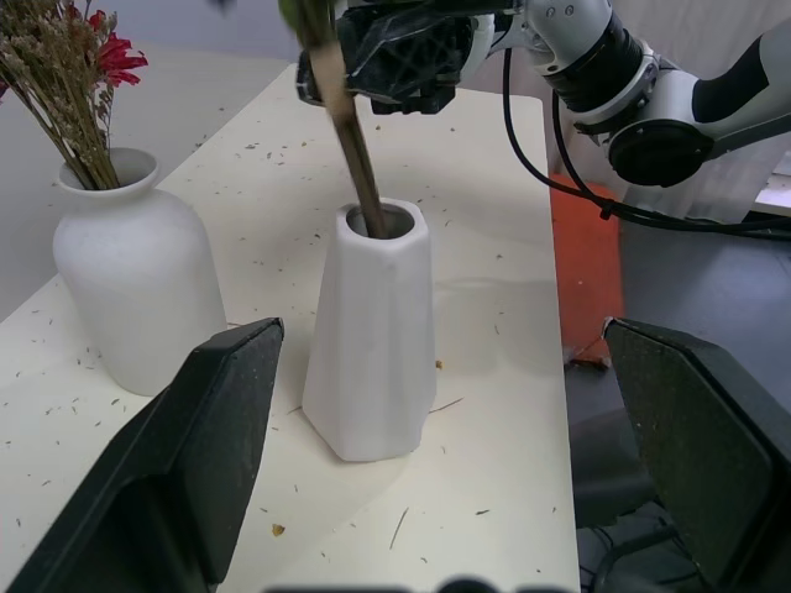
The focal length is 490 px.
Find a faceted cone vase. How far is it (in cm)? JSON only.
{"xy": [368, 334], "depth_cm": 21.5}
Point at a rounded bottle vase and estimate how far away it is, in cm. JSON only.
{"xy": [127, 287], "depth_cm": 23.8}
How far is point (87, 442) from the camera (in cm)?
26.9
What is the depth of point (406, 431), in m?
0.26
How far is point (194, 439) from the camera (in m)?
0.06
